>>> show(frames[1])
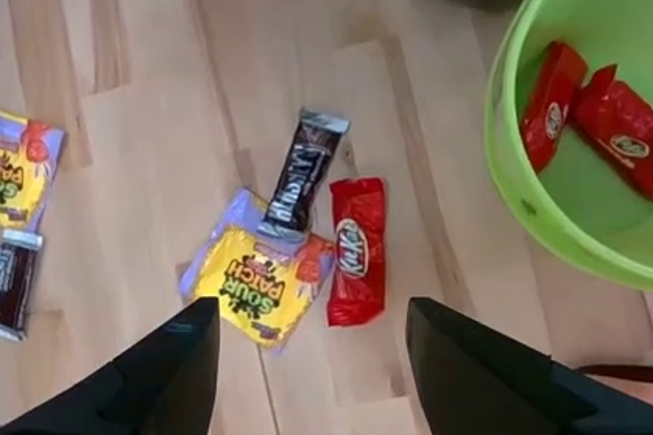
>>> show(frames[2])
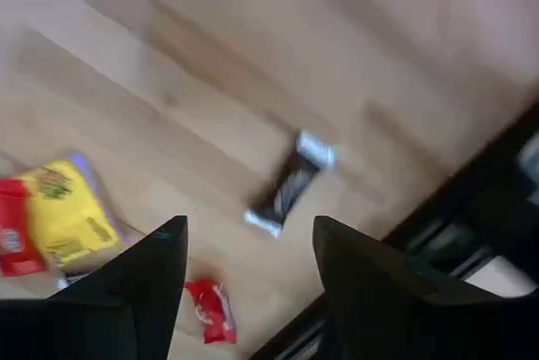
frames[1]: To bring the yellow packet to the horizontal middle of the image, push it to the right.
